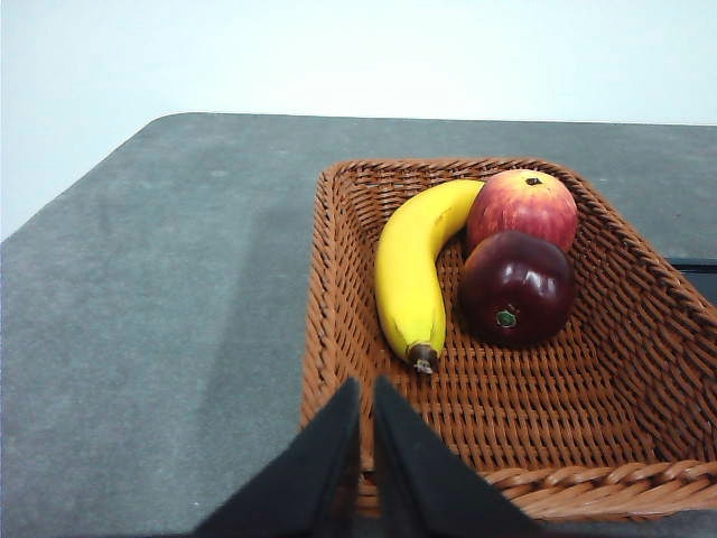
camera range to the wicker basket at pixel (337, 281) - 26 cm.
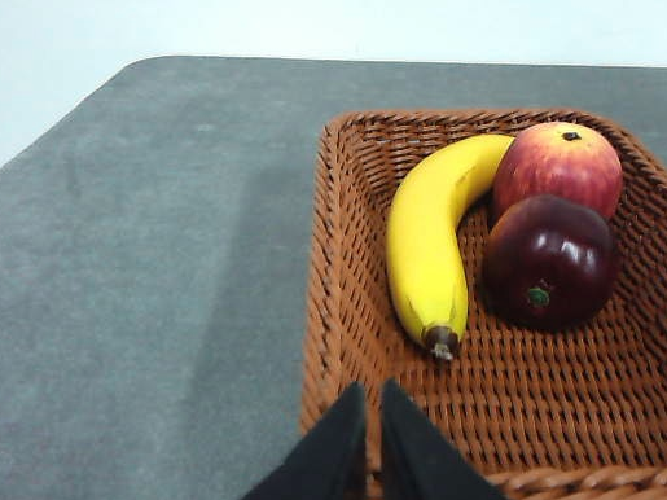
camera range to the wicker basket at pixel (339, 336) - 21 cm.
